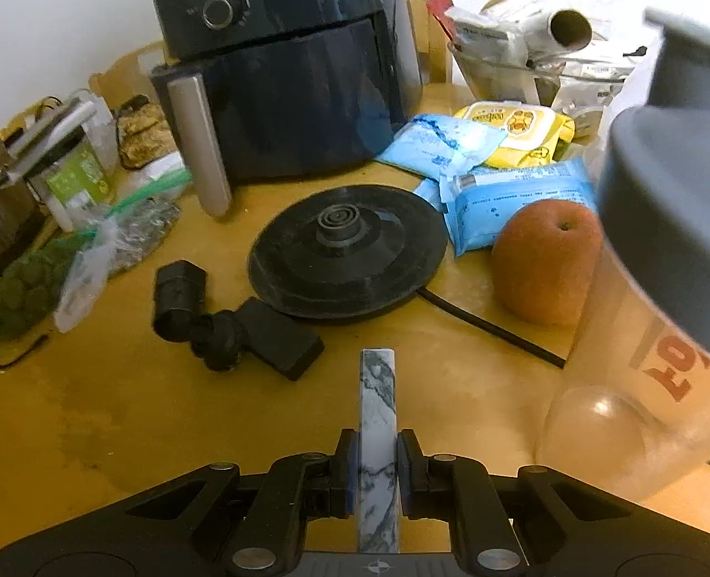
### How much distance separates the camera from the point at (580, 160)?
30.1 cm

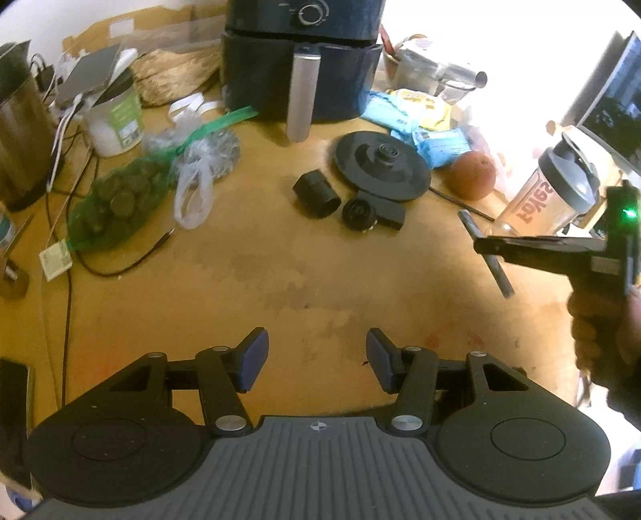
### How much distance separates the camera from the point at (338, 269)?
33.3 cm

